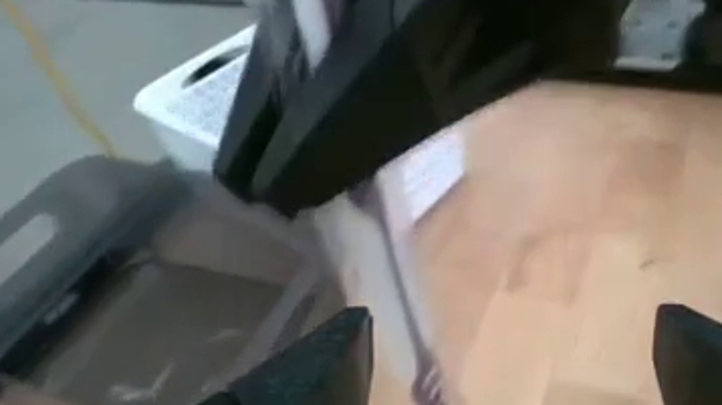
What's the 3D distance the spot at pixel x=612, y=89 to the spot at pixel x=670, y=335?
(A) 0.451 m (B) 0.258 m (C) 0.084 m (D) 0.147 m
A
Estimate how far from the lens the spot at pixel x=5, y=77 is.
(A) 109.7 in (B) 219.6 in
A
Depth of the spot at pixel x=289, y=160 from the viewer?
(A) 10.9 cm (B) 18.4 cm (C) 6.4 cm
A
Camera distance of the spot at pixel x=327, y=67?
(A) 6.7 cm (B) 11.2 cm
B
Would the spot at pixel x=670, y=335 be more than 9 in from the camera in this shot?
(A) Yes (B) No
B
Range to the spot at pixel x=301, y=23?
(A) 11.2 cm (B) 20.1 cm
A
